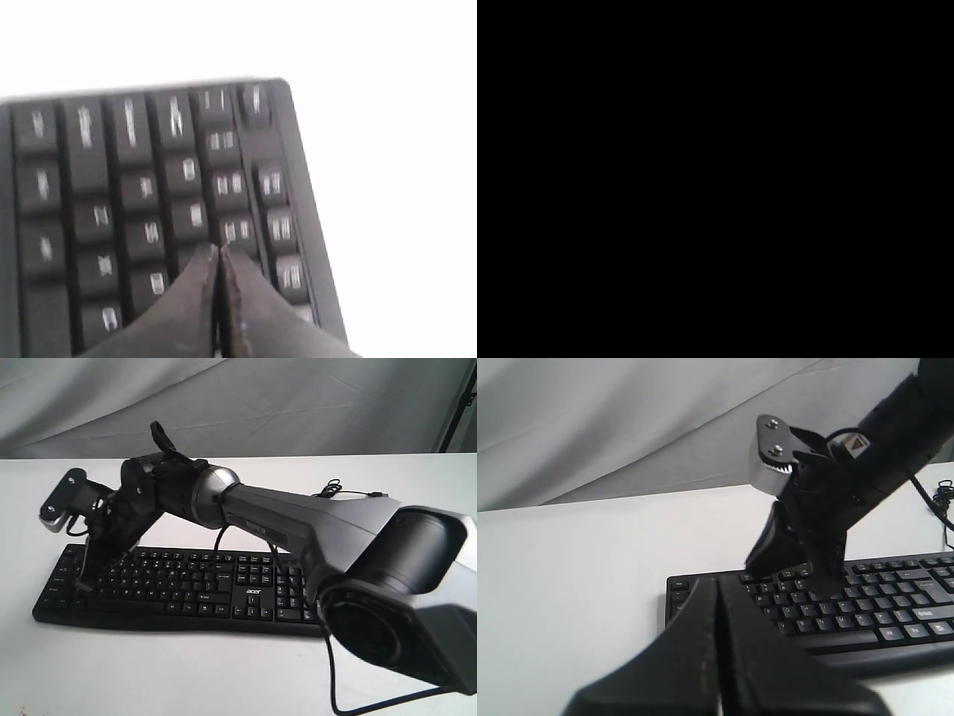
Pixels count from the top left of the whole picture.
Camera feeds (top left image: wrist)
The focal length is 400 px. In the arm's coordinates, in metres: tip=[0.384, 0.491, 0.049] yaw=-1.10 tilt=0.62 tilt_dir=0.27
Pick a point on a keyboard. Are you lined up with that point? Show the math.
Keyboard: at (100, 181)
Spot straight below the gripper: (194, 290)
Error right in the picture ≈ -0.042 m
Error up in the picture ≈ 0.043 m
Picture right, in the arm's axes = (cos(yaw), sin(yaw)) = (cos(-1.10), sin(-1.10)) = (0.454, -0.891)
Picture up, in the arm's axes = (-sin(yaw), cos(yaw)) = (0.891, 0.454)
Move = error right · picture right + error up · picture up = -0.042 · (0.454, -0.891) + 0.043 · (0.891, 0.454) = (0.019, 0.057) m
Goal = tip + move = (0.384, 0.491) + (0.019, 0.057) = (0.403, 0.548) m
Distance to move = √(0.019² + 0.057²) = 0.060 m
Lined up (within 0.02 m)? 0.060 ≥ 0.02, so no
